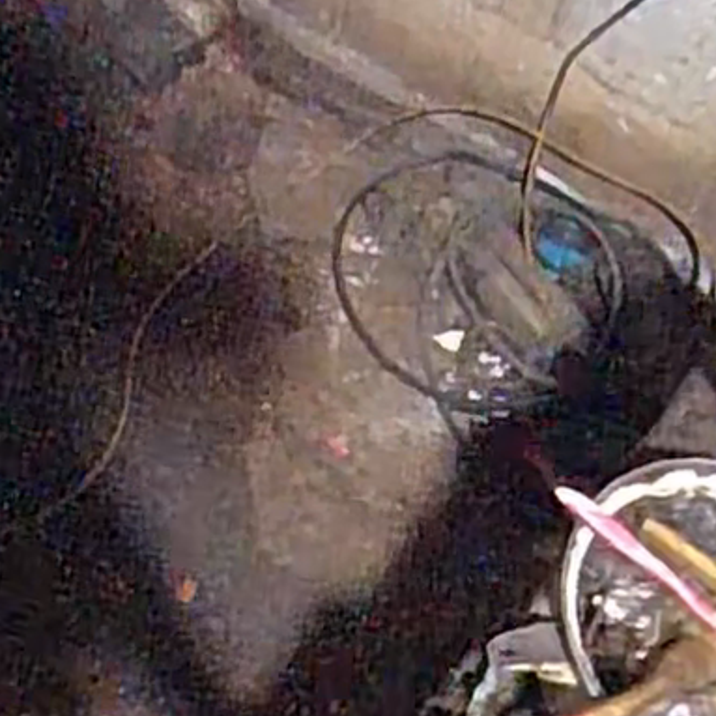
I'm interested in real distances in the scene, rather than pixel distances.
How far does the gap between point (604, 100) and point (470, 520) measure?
56.5cm

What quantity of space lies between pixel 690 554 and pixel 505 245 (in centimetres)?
105.9

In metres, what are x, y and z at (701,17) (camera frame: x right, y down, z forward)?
(0.393, -0.389, 1.385)

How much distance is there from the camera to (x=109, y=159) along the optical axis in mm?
1711

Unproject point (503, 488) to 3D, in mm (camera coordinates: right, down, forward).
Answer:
(181, 162, 1509)

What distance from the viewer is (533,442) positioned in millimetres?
1536

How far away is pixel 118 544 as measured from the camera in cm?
148.2

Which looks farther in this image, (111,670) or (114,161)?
(114,161)

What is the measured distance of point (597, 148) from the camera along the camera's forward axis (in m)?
1.629

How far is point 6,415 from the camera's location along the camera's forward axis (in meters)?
1.530

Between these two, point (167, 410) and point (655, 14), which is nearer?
point (655, 14)

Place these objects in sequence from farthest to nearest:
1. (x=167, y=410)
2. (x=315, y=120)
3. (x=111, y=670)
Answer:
(x=315, y=120)
(x=167, y=410)
(x=111, y=670)

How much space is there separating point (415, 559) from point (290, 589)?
15.4cm

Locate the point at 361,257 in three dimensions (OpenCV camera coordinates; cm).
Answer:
(0.5, -14.1, 169.2)

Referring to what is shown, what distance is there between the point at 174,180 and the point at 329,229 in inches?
9.01

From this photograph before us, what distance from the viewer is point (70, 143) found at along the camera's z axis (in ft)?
5.600

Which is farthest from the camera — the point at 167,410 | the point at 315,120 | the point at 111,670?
the point at 315,120

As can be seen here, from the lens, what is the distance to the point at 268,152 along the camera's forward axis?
1.746 metres

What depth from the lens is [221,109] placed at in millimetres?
1811

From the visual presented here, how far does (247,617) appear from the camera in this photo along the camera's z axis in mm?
1443

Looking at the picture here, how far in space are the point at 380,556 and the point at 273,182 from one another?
0.569 meters

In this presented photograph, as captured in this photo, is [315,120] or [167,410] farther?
[315,120]

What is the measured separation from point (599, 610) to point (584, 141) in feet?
3.581
